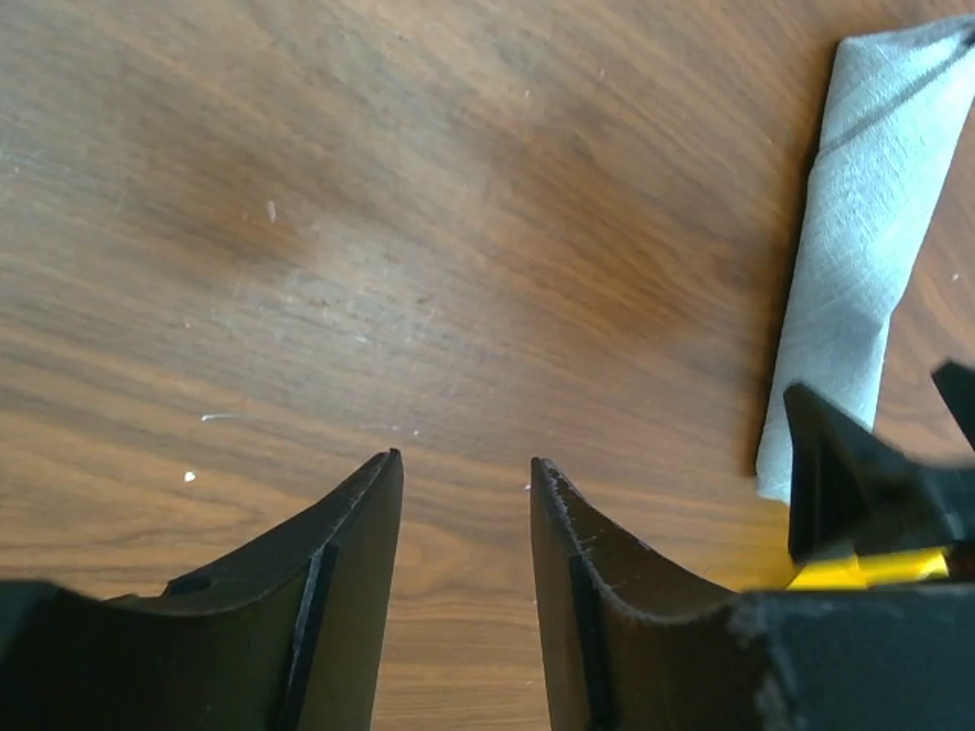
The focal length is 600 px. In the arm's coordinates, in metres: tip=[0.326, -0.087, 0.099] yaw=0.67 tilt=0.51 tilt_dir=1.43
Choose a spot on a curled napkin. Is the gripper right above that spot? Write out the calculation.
Curled napkin: pixel (902, 87)
Where the gripper would land: (382, 331)
Gap right in the picture ≈ 0.203 m
Gap up in the picture ≈ 0.083 m
Picture right, in the arm's axes = (cos(yaw), sin(yaw)) = (cos(0.67), sin(0.67)) = (0.784, 0.621)
Picture up, in the arm's axes = (-sin(yaw), cos(yaw)) = (-0.621, 0.784)
Move = gap right × picture right + gap up × picture up = 0.203 × (0.784, 0.621) + 0.083 × (-0.621, 0.784) = (0.108, 0.191) m
New position = tip + move = (0.326, -0.087) + (0.108, 0.191) = (0.434, 0.104) m
Distance to move = √(0.108² + 0.191²) = 0.219 m
Lined up (within 0.02 m)? 0.219 ≥ 0.02, so no
